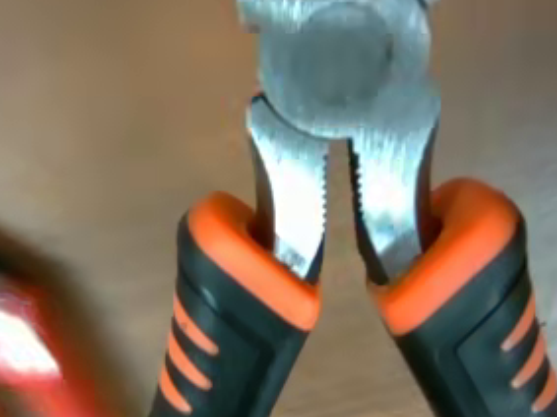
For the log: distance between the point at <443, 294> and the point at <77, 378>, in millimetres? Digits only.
124

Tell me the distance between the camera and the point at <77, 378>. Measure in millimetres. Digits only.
166

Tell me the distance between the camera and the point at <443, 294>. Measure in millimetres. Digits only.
72

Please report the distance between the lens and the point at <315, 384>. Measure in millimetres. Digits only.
175

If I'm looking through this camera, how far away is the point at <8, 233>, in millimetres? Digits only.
155

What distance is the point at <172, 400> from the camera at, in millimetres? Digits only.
73

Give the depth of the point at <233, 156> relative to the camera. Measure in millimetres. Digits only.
154

